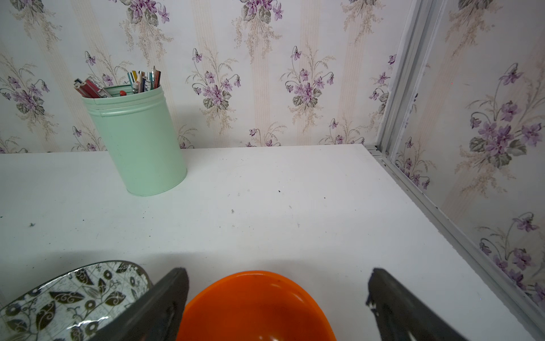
Operator: Straight-line distance, the orange bowl @ <254, 307> to pixel <250, 113>? Measure in inches.
Robot: 16.0 inches.
Operator: I want the one farther from the camera, the orange bowl @ <254, 307> or pixel <250, 113>.
Robot: Pixel <250, 113>.
Operator: Assess if pixel <442, 131> is at a larger distance from the camera than pixel <488, 321>.
Robot: Yes.
Operator: Is it the case that pixel <215, 16> is closer to the camera than pixel <342, 137>?
Robot: Yes.
Operator: At what distance from the camera does pixel <207, 101> appear? Measure in inches.
Robot: 18.4 inches.
